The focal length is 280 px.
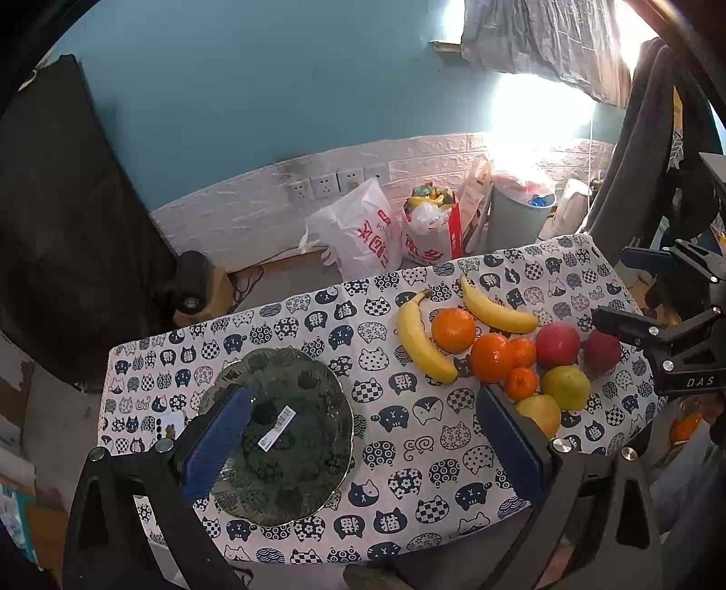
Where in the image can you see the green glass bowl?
(290, 481)

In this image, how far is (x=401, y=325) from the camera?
394 mm

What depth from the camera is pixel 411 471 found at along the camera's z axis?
0.288 metres

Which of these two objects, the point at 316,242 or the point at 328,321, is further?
the point at 316,242

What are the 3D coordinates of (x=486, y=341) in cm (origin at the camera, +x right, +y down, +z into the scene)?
(16.7, 4.7, 34.3)

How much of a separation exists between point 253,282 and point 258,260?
9.0 cm

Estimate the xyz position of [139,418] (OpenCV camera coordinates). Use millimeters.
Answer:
(-422, 213, 372)

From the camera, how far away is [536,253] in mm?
454

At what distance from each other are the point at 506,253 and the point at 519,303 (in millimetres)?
103

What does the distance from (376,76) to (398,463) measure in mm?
873

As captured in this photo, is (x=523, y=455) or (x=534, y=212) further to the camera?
(x=534, y=212)

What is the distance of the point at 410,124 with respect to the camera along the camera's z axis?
0.712 m

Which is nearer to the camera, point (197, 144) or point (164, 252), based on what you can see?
point (197, 144)

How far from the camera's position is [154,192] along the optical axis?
683 millimetres

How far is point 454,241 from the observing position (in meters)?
0.817

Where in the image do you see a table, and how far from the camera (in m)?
[317, 535], 0.251 m

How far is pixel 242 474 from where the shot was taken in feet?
1.050

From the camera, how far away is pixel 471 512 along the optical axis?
0.241 m

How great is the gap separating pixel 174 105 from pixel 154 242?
48.0cm
